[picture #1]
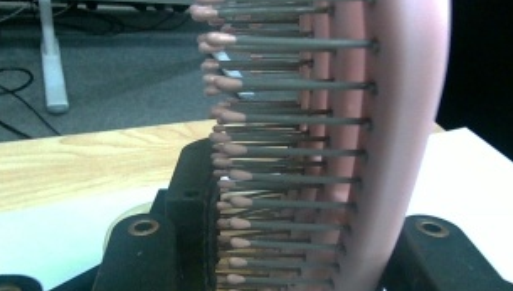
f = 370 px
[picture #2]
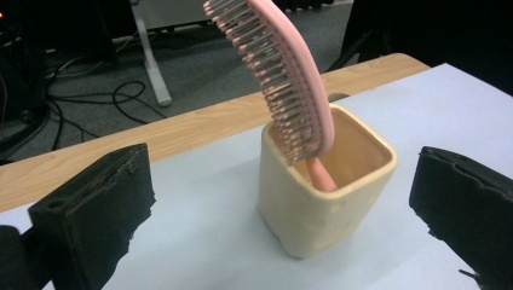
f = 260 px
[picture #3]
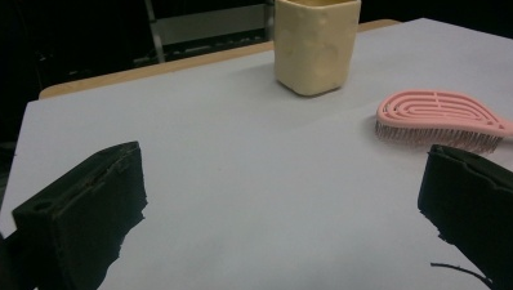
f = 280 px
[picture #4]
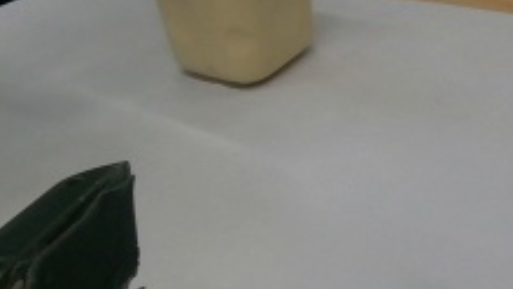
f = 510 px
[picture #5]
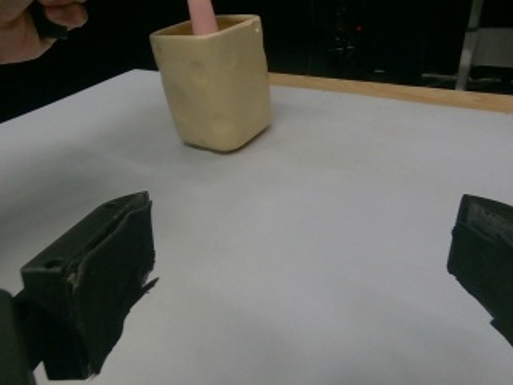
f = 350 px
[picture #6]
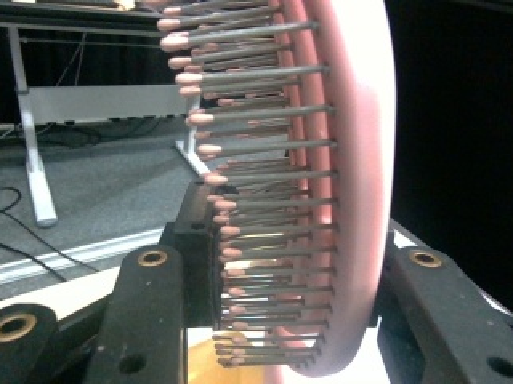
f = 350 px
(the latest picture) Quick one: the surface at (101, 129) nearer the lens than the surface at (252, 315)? Nope.
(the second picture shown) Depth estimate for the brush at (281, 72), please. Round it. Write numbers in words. Thirteen centimetres.
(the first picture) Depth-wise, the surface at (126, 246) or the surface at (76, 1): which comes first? The surface at (126, 246).
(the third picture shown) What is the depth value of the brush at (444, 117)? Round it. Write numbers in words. Twenty-seven centimetres.
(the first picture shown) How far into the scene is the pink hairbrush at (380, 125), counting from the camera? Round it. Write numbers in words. Six centimetres.
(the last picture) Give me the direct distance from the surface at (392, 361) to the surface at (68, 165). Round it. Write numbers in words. One hundred seventy-eight centimetres.
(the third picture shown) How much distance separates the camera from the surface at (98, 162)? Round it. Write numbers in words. Seven centimetres.
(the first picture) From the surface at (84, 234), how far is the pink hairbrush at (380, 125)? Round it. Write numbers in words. Twenty-three centimetres.
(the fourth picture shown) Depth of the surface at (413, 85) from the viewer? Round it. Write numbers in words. Thirty-one centimetres.
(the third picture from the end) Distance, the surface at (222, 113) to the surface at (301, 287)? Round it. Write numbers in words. Fifteen centimetres.
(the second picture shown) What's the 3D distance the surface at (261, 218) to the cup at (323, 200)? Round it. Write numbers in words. Twelve centimetres.
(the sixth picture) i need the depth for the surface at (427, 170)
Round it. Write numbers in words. One hundred nine centimetres.
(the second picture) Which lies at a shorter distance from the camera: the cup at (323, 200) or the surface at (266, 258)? The cup at (323, 200).
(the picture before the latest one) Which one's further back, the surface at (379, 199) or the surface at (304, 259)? The surface at (379, 199).
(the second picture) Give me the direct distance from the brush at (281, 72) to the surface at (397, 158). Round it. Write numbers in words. Eleven centimetres.
